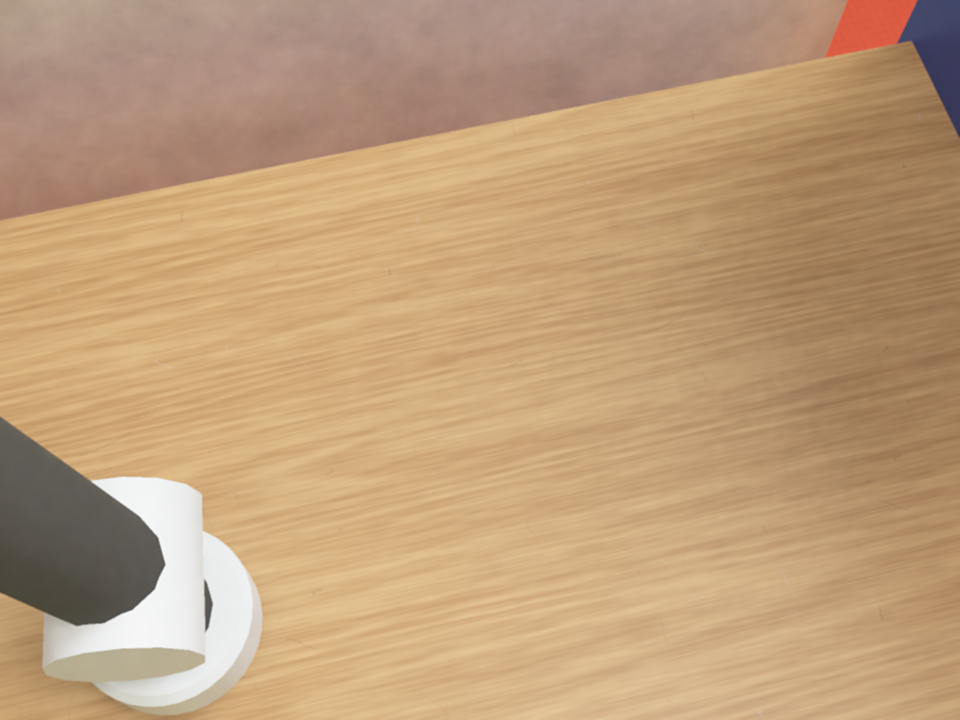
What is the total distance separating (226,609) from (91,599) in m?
0.119

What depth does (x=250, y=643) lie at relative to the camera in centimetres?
56.0

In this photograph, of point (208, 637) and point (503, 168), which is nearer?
point (208, 637)

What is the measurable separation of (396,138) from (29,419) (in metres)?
0.359

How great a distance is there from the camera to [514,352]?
64.5cm

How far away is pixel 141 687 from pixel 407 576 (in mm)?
136

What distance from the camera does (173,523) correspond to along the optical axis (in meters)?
0.491

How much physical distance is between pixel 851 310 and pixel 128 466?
0.401m

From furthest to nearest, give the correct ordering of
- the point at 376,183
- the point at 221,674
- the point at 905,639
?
the point at 376,183 → the point at 905,639 → the point at 221,674

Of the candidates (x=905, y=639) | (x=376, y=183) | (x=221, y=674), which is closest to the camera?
(x=221, y=674)

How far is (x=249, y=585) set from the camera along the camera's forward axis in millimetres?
560

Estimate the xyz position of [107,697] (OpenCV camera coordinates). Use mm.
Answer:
(-180, 163, 569)

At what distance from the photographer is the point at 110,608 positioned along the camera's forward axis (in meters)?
0.454

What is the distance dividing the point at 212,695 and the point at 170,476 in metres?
0.120

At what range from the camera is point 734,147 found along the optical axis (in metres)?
0.700

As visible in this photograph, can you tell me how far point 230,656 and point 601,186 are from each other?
1.100ft

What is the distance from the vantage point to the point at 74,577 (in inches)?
16.46

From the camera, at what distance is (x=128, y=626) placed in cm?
46.3

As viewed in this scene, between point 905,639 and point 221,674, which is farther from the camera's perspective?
point 905,639

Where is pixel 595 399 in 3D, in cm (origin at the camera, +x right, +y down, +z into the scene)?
(6.2, 2.1, 63.3)

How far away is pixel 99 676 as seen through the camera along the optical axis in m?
0.499

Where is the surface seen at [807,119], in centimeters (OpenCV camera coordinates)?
(19.7, -14.4, 70.9)

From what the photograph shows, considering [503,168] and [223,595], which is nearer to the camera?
[223,595]
